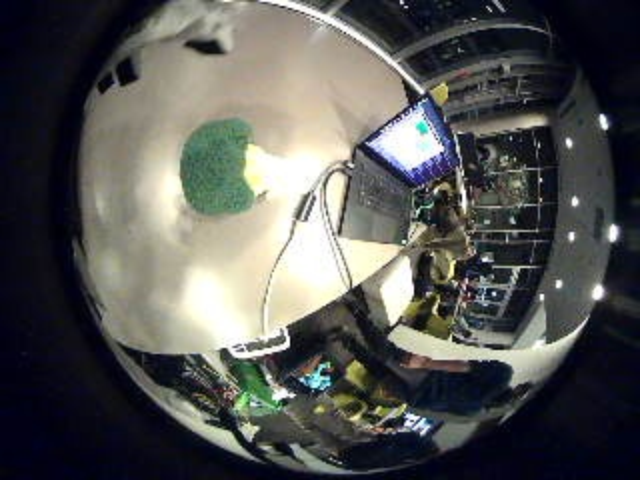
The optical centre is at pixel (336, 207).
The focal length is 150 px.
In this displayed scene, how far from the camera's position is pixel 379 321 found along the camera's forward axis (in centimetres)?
120.6

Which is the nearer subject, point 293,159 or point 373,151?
point 293,159

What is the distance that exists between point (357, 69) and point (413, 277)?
2563 mm

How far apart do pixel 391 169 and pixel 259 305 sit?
0.53m

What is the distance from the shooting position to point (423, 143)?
39.0 centimetres

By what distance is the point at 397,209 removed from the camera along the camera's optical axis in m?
0.52

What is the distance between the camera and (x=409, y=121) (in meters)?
0.33

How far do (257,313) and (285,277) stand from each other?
3.79 inches

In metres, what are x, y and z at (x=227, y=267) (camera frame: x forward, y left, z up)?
(0.205, 0.195, -0.115)

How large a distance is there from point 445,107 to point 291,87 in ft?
14.28

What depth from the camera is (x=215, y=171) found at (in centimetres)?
14.3

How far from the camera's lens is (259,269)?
241mm

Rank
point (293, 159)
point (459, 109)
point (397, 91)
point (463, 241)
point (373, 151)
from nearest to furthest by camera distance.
1. point (293, 159)
2. point (373, 151)
3. point (397, 91)
4. point (463, 241)
5. point (459, 109)

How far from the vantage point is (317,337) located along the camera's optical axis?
0.95 metres

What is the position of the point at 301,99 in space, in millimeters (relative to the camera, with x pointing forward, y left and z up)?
(312, 95, 246)

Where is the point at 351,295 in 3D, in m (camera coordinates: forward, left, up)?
(1.152, -0.094, -0.813)

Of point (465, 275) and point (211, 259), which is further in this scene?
point (465, 275)

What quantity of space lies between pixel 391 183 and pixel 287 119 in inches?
14.88

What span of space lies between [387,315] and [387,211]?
1.16 m

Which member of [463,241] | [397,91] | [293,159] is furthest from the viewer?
[463,241]

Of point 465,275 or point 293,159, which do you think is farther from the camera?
point 465,275

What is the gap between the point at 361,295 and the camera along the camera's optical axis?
1.26 metres

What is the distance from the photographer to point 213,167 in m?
0.14
